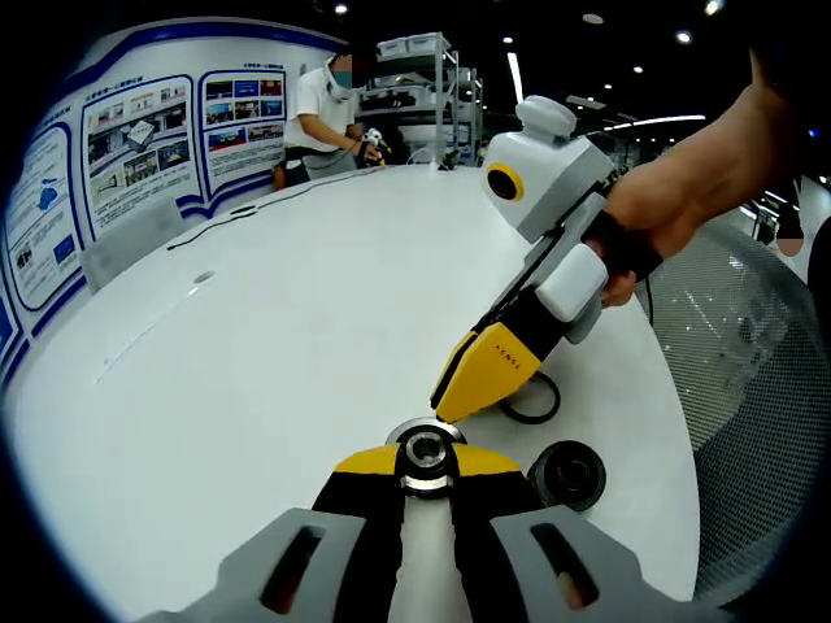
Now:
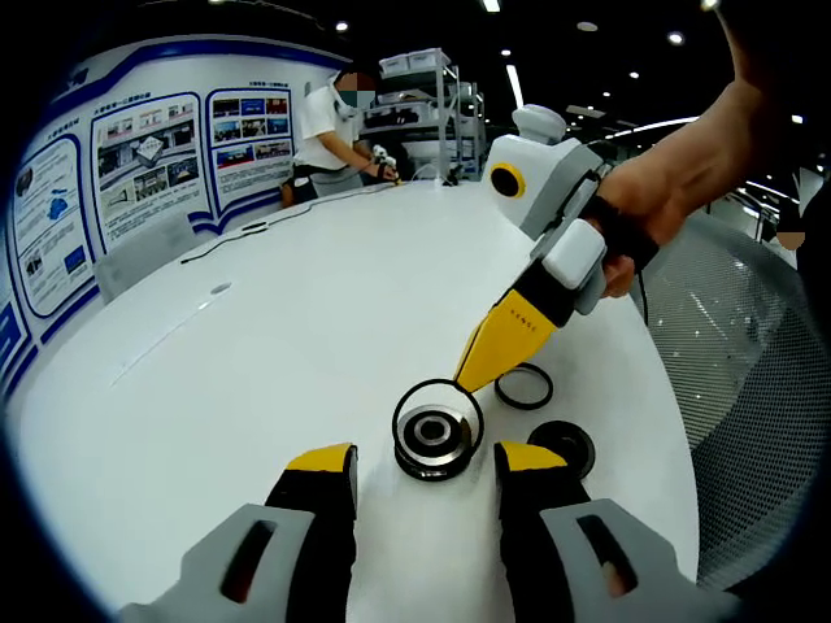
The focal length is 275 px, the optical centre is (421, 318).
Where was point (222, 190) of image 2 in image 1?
[213, 173]
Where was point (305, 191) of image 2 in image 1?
[297, 173]
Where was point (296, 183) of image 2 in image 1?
[288, 166]
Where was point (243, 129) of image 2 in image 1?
[236, 111]
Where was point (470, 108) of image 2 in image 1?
[468, 94]
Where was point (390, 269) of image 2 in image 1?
[383, 259]
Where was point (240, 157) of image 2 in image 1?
[232, 140]
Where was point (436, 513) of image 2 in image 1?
[435, 539]
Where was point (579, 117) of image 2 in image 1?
[579, 107]
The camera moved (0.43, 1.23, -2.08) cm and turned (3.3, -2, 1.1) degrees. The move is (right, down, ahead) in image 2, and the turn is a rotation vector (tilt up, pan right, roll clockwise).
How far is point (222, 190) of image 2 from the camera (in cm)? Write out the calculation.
In image 1: (213, 173)
Lens distortion: too large to triangulate
Depth: about 162.3 cm
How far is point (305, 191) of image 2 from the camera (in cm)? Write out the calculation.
In image 1: (297, 173)
Lens distortion: too large to triangulate
Depth: about 137.4 cm
